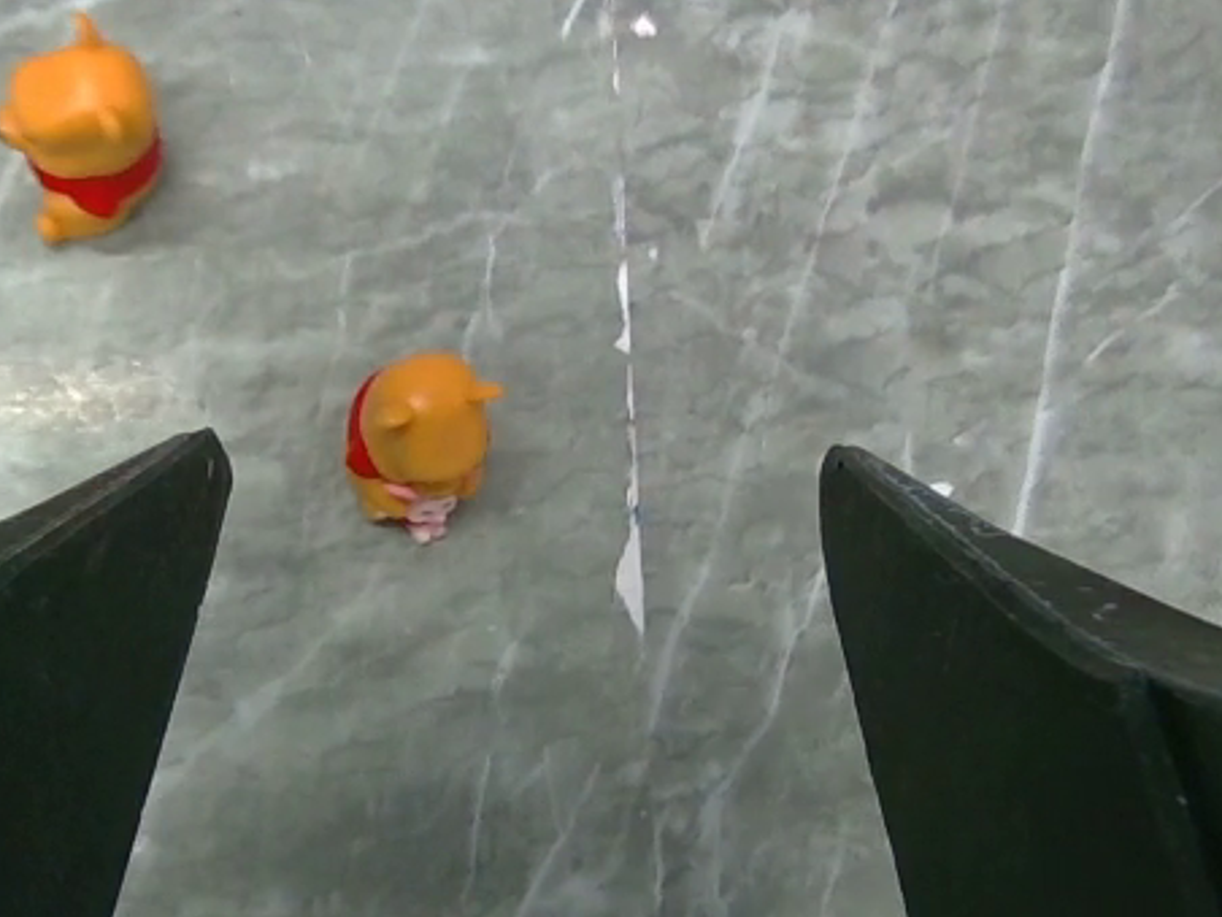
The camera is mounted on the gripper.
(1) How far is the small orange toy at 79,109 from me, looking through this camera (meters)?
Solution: 0.183
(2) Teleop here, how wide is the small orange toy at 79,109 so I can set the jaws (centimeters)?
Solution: 2.5
